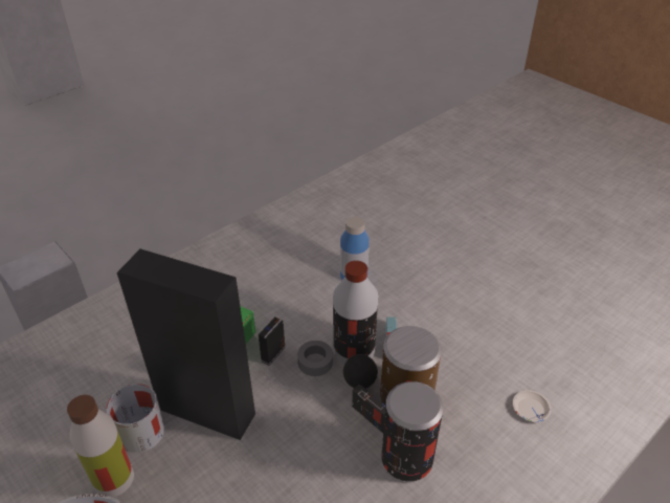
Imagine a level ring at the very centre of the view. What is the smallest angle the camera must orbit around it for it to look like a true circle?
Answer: 48°.
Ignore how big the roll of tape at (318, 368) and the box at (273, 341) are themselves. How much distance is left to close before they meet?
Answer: 3 cm.
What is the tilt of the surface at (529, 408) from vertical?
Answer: 90°.
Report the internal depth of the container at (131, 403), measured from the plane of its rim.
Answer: 6 cm.
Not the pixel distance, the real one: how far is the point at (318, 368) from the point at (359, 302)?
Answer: 12 cm.
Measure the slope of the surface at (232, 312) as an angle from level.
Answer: 90°.
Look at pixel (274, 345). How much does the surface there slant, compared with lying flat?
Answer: 90°.
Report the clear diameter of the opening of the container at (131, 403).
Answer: 6 cm.
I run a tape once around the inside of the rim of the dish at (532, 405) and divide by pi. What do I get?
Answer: 5 cm.
